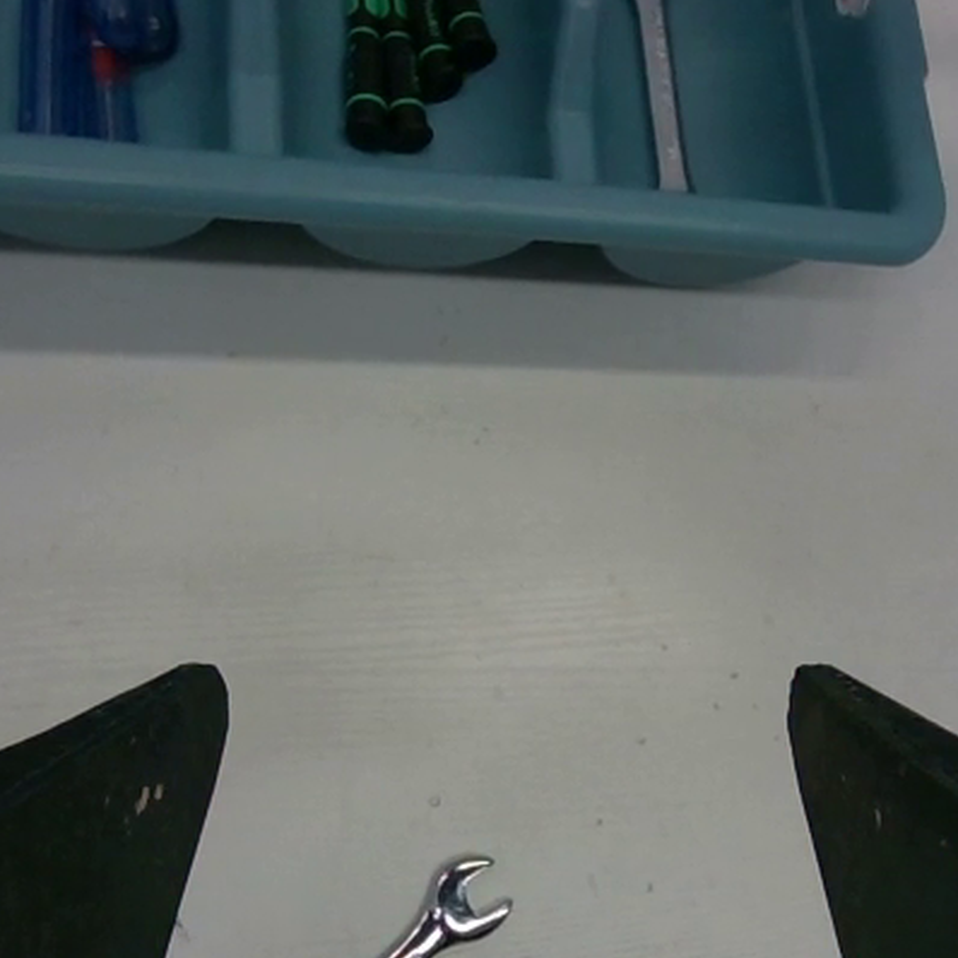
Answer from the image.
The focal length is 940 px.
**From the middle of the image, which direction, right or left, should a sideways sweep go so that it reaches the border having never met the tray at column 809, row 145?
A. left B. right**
A.

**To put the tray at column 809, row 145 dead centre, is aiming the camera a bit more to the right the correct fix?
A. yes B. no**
A.

